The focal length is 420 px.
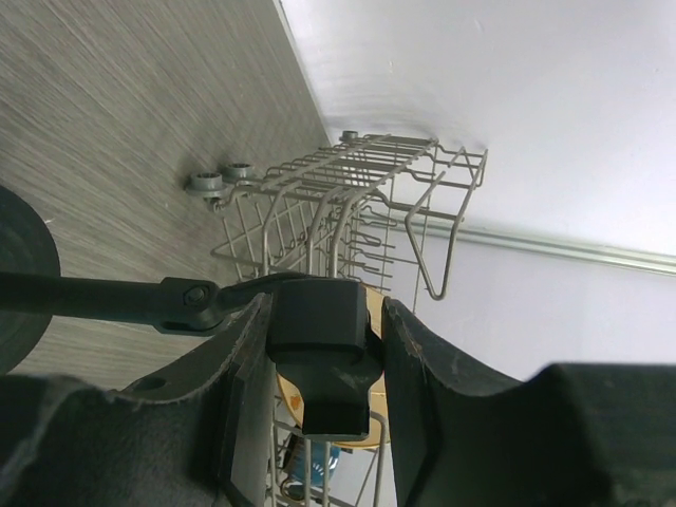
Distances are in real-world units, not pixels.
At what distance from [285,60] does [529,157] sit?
1.332 ft

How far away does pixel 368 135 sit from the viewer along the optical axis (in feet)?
2.316

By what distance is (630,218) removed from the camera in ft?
2.378

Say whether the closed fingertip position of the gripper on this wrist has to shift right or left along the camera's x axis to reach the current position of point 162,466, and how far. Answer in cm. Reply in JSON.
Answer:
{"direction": "left", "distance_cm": 1.9}

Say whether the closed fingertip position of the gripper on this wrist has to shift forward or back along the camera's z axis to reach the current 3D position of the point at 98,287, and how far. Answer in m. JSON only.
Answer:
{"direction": "forward", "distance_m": 0.027}

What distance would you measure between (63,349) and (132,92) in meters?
0.186

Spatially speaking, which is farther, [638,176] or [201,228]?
[638,176]

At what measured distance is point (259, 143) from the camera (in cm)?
47.2

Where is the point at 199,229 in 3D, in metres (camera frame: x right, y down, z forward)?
(-0.134, -0.025, 0.396)

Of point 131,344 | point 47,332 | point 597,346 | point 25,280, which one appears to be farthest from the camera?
point 597,346

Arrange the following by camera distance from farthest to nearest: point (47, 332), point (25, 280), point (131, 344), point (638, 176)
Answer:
point (638, 176) > point (131, 344) > point (47, 332) > point (25, 280)

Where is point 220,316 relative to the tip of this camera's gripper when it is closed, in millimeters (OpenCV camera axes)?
(-45, 7, 20)

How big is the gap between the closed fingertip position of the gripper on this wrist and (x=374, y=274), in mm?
796

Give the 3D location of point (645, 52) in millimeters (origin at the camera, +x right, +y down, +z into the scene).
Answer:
(327, -217, 437)

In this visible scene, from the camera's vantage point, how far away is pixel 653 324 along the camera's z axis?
31.38 inches

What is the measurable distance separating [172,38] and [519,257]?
79.6 cm

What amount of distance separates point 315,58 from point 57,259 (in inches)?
18.05

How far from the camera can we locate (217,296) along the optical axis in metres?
0.170

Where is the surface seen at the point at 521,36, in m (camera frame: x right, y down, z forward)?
(0.205, -0.247, 0.461)

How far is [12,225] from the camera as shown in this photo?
8.47 inches

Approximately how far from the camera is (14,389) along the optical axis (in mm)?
33

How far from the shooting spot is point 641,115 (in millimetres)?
515

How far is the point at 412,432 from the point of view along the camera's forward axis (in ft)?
0.264

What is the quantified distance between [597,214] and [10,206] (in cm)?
83.4

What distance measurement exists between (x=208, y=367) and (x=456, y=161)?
69.1 cm

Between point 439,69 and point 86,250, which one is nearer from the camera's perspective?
point 86,250

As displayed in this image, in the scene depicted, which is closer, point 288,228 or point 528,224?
point 288,228
